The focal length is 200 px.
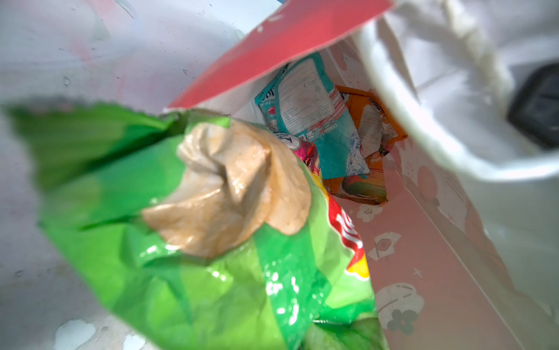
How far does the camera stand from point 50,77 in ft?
0.49

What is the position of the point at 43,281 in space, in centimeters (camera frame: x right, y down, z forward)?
(-14.4, 5.2, 12.2)

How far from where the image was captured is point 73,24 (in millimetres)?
170

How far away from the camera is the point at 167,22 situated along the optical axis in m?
0.23

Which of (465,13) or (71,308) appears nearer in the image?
(465,13)

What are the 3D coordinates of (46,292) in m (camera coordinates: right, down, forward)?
(-0.141, 0.058, 0.122)

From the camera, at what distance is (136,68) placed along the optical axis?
19.4cm

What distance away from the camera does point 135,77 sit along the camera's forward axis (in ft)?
0.63

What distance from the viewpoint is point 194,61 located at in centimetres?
24.1

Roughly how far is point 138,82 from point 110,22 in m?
0.06

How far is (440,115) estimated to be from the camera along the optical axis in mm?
55

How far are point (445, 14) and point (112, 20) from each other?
269 mm

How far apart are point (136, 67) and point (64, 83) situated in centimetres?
5.9

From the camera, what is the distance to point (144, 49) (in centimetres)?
20.3

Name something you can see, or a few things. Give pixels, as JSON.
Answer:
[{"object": "teal-white packet", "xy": [314, 115]}, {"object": "paper bag", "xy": [287, 39]}, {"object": "orange packet", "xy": [372, 127]}]

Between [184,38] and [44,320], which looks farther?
[184,38]

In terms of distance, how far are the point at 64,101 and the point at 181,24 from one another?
164 mm

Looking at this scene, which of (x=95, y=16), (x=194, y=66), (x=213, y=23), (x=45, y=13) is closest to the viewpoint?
(x=45, y=13)
